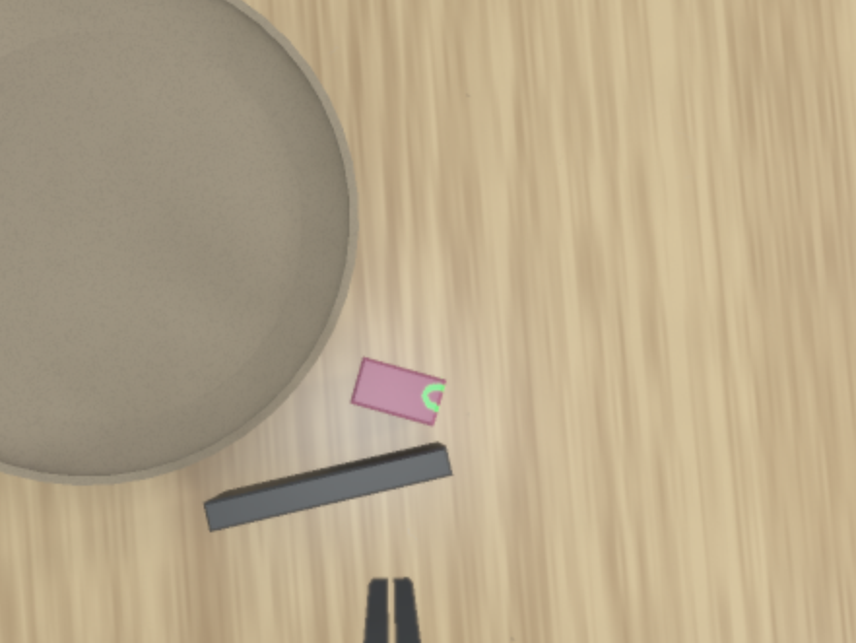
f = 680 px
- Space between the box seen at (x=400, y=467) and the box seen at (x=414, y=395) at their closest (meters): 0.007
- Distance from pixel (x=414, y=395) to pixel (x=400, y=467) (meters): 0.030
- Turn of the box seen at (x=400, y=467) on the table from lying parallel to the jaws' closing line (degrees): 12
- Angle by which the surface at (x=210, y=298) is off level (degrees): 0
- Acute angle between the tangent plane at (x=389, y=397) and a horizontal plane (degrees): 0
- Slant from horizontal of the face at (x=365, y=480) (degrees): 0
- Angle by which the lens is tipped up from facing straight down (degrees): 8
